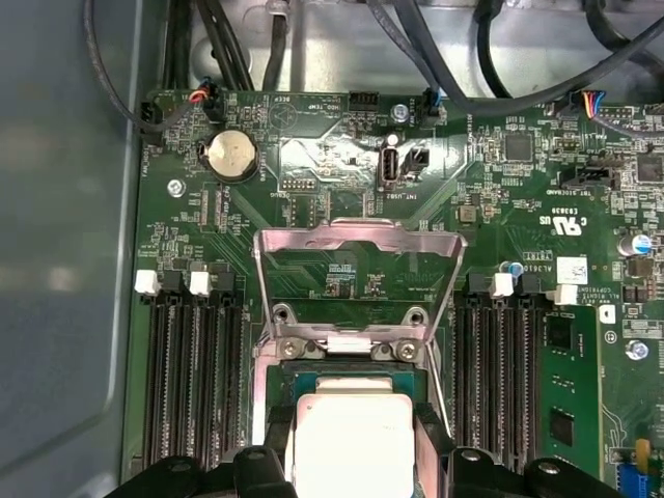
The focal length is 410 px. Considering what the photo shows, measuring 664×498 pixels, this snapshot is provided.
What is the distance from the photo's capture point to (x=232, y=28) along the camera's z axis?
200 millimetres

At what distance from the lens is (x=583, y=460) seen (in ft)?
0.462

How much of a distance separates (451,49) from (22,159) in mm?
181

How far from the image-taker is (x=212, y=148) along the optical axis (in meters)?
0.170

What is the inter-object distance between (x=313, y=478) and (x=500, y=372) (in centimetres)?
8.3

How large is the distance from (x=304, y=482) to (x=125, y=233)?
0.389 ft

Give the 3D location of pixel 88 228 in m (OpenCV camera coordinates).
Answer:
(-0.085, -0.009, 0.143)

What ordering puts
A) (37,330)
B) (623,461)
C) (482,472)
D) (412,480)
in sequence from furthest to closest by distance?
(623,461) → (412,480) → (37,330) → (482,472)

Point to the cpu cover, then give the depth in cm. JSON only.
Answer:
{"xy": [312, 242], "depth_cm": 11.9}

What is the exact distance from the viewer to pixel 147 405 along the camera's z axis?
163 mm

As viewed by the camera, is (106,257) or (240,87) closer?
(106,257)

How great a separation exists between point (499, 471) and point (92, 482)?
14.0 cm

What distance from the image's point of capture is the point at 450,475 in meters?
0.100

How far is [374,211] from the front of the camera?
17.5cm

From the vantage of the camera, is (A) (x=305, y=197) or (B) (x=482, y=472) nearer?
(B) (x=482, y=472)

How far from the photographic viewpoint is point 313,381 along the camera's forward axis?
0.505 ft

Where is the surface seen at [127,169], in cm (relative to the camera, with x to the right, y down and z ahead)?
(-8.3, -3.4, 16.8)

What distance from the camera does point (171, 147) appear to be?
0.577ft
